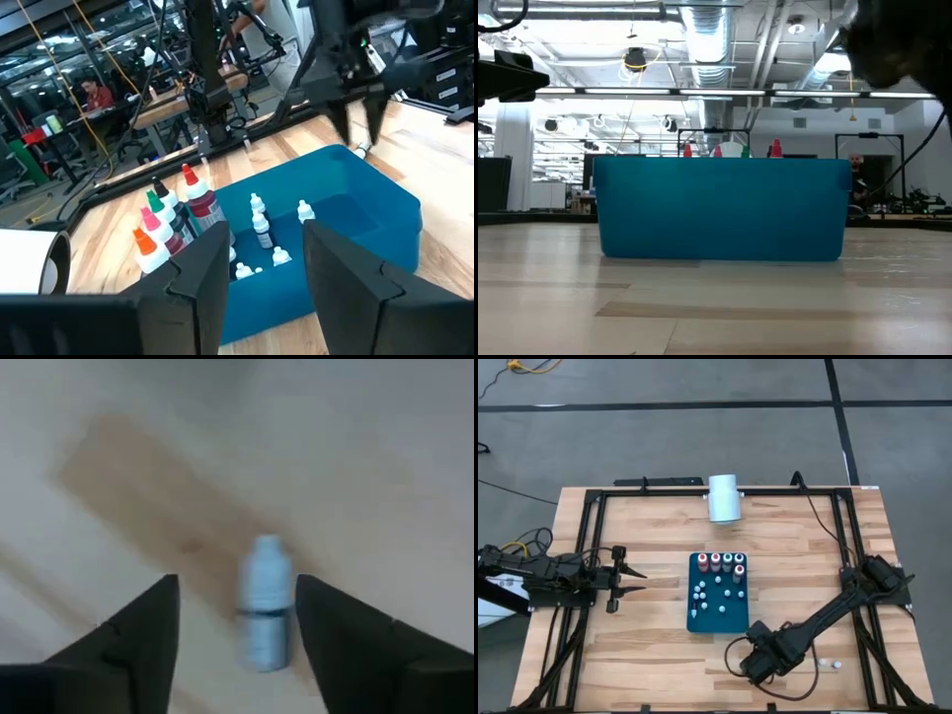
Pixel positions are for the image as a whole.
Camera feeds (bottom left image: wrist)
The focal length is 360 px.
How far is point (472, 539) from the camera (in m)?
0.135
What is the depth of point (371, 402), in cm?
12.7
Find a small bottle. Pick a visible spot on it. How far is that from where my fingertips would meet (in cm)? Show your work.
Where the fingertips would meet: at (238, 587), depth ≈ 10.9 cm
Small bottle: at (266, 601), depth ≈ 12.8 cm
Forward = object depth - fingertip depth = 12.8 - 10.9 = 1.9 cm
Right of the fingertips ≈ 1.2 cm
Down from the fingertips ≈ 0.8 cm
Straight-line distance = sqrt(forward^2 + right^2 + down^2) = sqrt(1.9^2 + 1.2^2 + 0.8^2) = 2.4 cm
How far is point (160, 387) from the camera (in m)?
0.129
